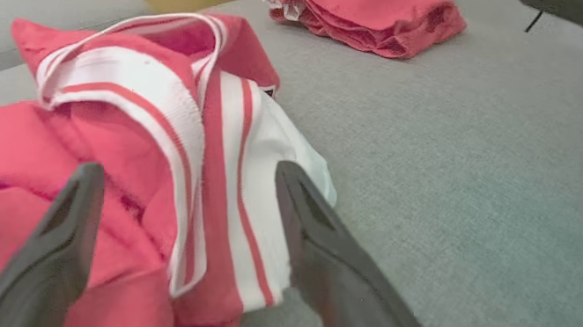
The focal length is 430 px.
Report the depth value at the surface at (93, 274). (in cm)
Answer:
11.7 cm
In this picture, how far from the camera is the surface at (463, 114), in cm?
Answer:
34.0 cm
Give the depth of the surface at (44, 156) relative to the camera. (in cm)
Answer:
14.8 cm
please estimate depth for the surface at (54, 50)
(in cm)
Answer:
18.5 cm
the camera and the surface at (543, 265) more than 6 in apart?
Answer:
Yes
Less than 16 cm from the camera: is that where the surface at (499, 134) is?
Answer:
No
